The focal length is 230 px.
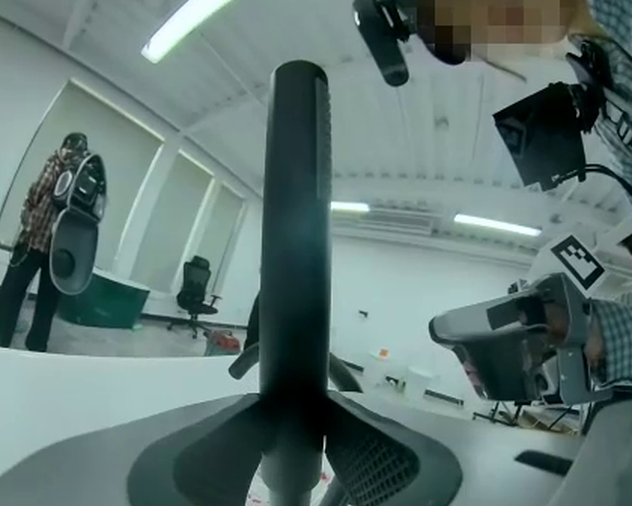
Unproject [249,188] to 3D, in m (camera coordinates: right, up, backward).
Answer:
(-1.331, 1.324, -4.435)

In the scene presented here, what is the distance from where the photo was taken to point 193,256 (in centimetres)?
347.9

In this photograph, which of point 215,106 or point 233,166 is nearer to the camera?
point 215,106

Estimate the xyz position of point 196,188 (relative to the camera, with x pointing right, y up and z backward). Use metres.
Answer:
(-1.996, 1.135, -3.498)

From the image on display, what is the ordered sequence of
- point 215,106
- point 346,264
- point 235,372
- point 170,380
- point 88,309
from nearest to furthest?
point 235,372
point 170,380
point 88,309
point 215,106
point 346,264

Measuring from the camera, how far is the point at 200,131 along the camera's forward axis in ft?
10.057

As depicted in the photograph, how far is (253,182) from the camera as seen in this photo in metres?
4.209

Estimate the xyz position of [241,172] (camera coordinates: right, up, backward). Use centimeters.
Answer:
(-132.8, 150.4, -394.2)

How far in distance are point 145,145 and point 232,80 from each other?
63.90 inches

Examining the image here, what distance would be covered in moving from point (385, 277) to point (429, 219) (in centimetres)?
139.0

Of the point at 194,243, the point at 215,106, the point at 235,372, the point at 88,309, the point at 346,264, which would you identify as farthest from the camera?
the point at 346,264

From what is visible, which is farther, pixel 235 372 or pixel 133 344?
pixel 133 344

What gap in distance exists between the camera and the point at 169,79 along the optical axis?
83.82 inches

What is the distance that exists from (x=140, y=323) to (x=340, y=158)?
370.2cm

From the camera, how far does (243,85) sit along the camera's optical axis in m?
2.020

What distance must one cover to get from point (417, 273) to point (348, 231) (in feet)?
5.210

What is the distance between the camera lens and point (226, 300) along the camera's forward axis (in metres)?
4.076

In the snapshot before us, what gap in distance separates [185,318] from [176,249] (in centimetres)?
120.3

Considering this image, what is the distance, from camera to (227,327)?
403.3 centimetres

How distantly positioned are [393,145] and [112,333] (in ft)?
13.000

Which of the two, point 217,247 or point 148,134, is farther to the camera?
point 217,247

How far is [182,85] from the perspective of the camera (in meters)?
2.247

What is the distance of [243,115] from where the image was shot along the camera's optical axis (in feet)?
8.908
